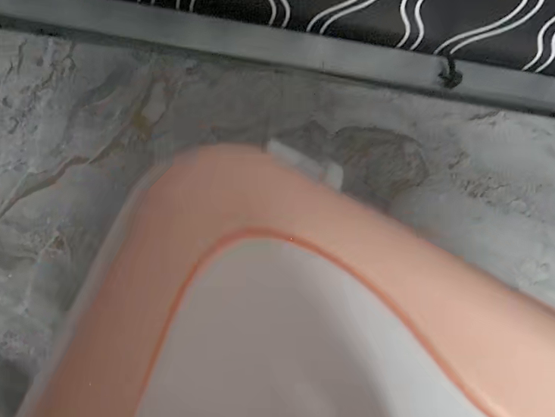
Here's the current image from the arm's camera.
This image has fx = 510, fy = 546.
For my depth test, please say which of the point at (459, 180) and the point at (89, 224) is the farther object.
point at (459, 180)
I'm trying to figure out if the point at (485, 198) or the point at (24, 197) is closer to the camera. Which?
point at (24, 197)
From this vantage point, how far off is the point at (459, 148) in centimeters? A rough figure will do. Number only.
31
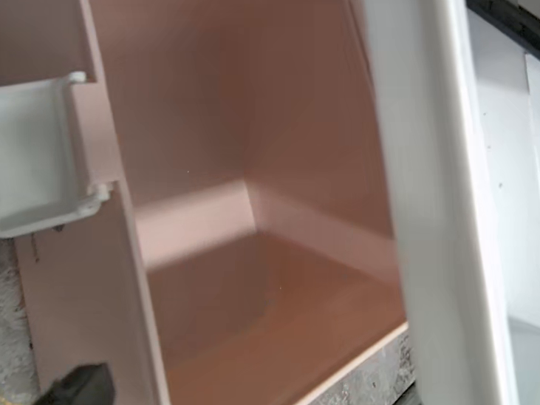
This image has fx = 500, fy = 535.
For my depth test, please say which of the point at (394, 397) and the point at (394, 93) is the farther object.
point at (394, 397)
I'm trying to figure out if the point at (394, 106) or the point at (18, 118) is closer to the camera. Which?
point at (394, 106)
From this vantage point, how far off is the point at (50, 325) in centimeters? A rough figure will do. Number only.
24
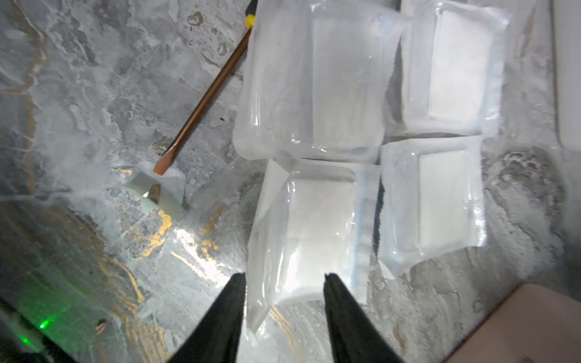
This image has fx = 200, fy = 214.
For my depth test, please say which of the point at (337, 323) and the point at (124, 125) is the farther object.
point at (124, 125)
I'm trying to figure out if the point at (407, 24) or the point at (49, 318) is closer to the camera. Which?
point at (49, 318)
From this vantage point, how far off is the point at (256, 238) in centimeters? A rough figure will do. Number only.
14
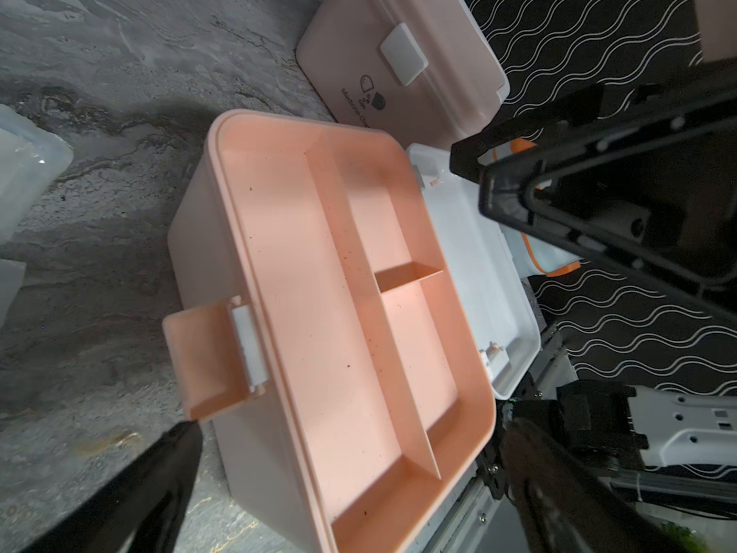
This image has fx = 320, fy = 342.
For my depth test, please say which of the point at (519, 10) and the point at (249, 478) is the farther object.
point at (519, 10)
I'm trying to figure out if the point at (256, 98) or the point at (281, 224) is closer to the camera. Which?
point at (281, 224)
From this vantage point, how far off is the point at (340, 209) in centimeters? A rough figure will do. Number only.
20
